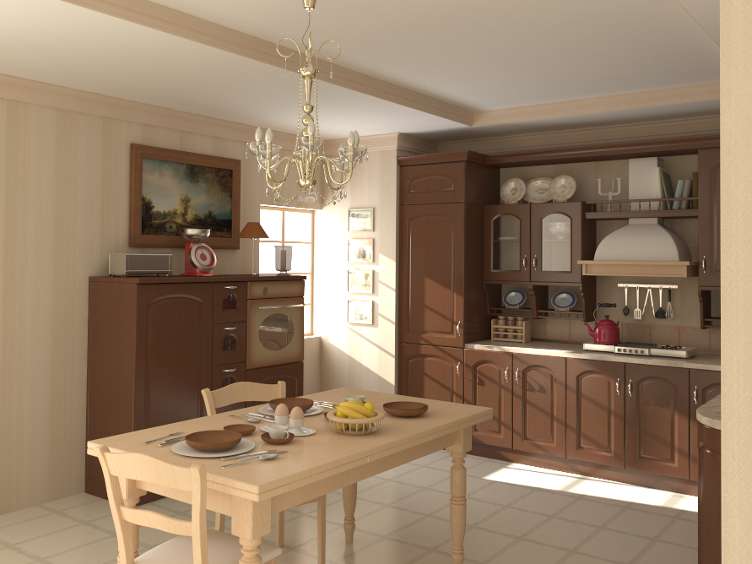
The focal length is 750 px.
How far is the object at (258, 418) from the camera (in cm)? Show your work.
Edges: (244, 414), (274, 421)
Real size ≈ 13.3 cm
Size in pixels = sqrt((274 - 244)^2 + (421 - 414)^2) = 31 px
Depth = focal length * real size / size in pixels = 750 * 13.3 / 31 = 321.8 cm
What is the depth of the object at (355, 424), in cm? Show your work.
Edges: (325, 415), (384, 417)
Real size ≈ 23.8 cm
Size in pixels = sqrt((384 - 325)^2 + (417 - 415)^2) = 59 px
Depth = focal length * real size / size in pixels = 750 * 23.8 / 59 = 302.5 cm
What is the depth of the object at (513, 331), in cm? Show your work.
Edges: (491, 328), (530, 330)
Real size ≈ 31.3 cm
Size in pixels = sqrt((530 - 491)^2 + (330 - 328)^2) = 39 px
Depth = focal length * real size / size in pixels = 750 * 31.3 / 39 = 601.9 cm
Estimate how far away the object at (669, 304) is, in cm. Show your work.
Edges: (670, 288), (670, 319)
Real size ≈ 21.9 cm
Size in pixels = 319 - 288 = 31 px
Depth = focal length * real size / size in pixels = 750 * 21.9 / 31 = 529.8 cm
